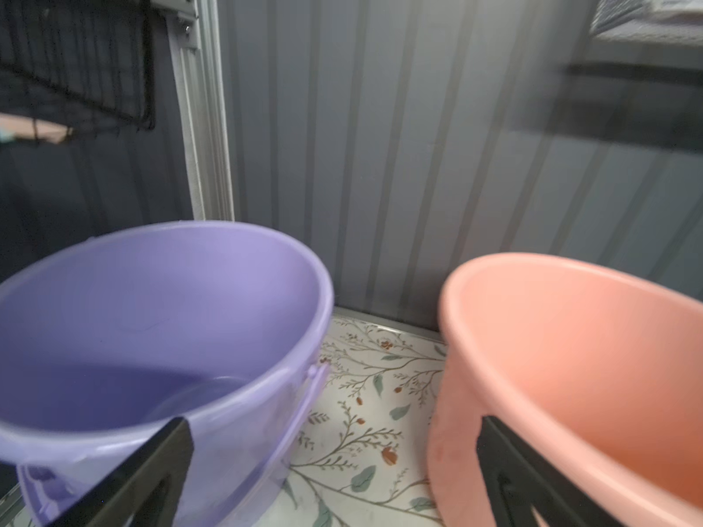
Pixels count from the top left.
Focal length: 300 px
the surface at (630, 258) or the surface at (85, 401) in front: The surface at (85, 401)
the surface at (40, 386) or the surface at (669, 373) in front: The surface at (40, 386)
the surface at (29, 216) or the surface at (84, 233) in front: The surface at (29, 216)
